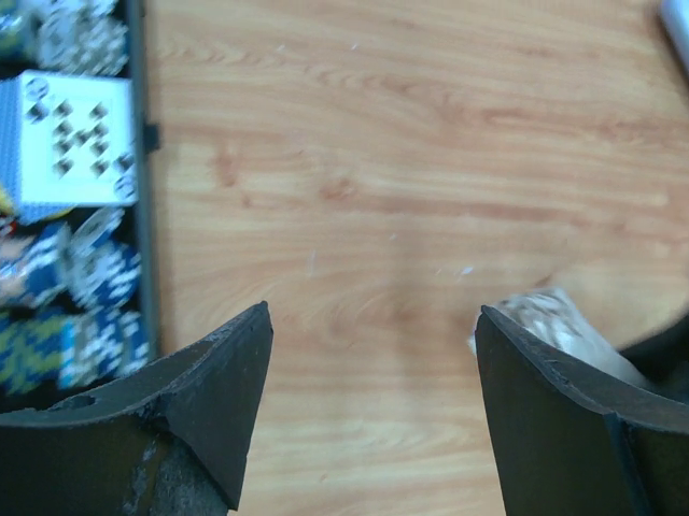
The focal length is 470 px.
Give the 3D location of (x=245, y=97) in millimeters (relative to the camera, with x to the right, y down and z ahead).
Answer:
(-78, -128, 376)

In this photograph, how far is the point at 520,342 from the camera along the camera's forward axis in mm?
111

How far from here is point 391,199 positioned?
1.259 feet

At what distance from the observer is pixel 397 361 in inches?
13.93

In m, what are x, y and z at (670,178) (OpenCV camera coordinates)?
(0.340, -0.083, 0.459)

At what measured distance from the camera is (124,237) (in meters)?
0.297

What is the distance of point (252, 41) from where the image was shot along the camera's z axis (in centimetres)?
38.8

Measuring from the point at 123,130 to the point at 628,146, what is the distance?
45.8 cm

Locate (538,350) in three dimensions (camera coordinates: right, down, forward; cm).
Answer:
(4.5, 2.2, 10.5)

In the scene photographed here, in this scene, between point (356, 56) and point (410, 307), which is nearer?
point (410, 307)

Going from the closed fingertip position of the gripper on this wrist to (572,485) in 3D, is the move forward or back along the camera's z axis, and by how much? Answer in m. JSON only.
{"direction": "back", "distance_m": 0.074}

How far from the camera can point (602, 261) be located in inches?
16.41

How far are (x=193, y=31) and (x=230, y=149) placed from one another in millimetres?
104

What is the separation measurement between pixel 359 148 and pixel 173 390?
0.327 metres

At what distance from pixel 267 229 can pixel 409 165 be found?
0.436 ft

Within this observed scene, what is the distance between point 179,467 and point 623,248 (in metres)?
0.456

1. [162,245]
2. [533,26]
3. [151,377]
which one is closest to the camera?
[151,377]

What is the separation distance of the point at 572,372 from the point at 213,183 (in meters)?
0.310

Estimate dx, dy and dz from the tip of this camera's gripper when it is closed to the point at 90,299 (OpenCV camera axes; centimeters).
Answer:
(-15.6, 0.5, 13.0)

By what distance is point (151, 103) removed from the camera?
1.174ft

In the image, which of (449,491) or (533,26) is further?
(533,26)

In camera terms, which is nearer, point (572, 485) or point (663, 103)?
point (572, 485)

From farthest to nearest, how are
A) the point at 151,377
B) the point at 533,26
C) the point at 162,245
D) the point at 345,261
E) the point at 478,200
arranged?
the point at 533,26 > the point at 478,200 > the point at 345,261 > the point at 162,245 > the point at 151,377

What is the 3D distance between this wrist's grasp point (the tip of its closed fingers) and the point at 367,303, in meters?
0.211

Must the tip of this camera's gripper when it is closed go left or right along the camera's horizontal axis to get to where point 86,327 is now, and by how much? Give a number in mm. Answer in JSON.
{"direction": "left", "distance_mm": 152}

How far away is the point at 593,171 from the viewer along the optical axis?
1.438 ft

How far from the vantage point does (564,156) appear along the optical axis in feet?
1.425
